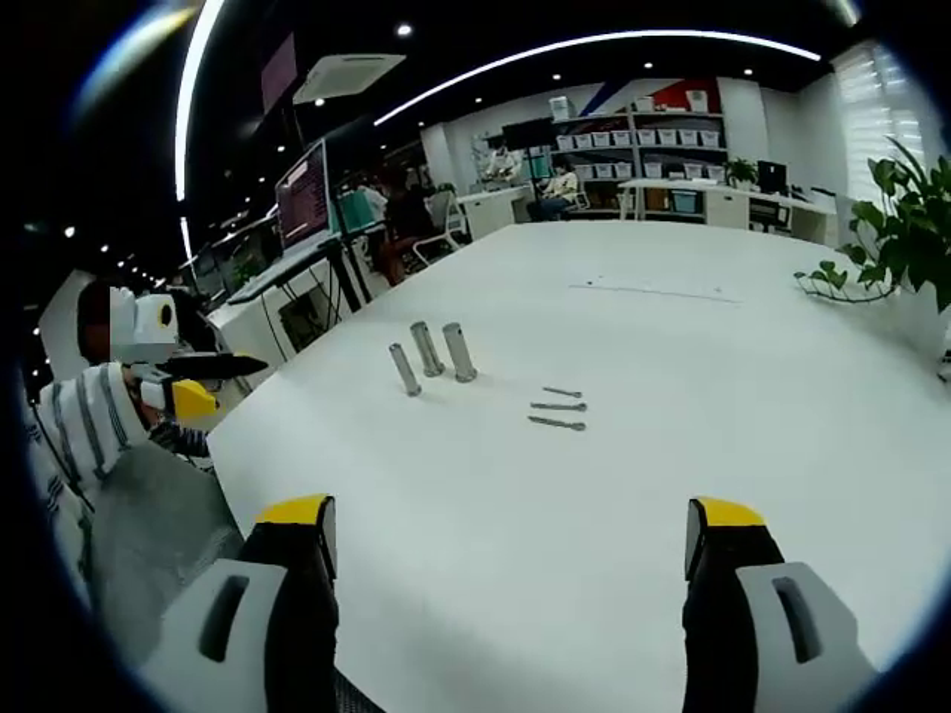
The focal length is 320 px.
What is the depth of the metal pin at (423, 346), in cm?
37.7
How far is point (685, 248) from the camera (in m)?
0.591
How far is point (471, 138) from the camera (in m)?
4.920
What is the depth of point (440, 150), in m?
5.029
